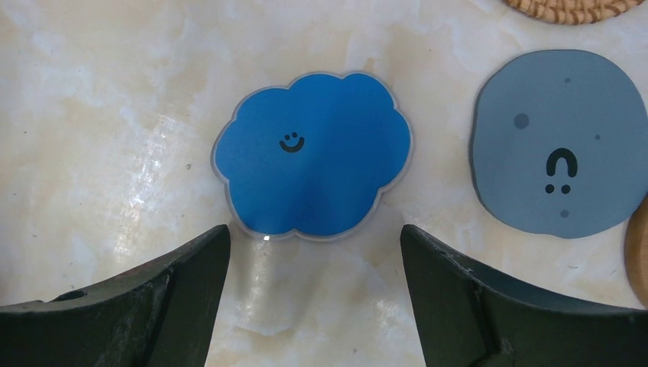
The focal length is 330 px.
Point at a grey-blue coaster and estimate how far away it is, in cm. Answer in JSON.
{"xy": [556, 145], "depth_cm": 14.8}
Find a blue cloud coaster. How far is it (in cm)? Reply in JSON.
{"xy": [313, 153], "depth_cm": 14.8}
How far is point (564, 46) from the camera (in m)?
0.146
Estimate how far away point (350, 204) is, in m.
0.151
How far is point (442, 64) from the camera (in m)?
0.146
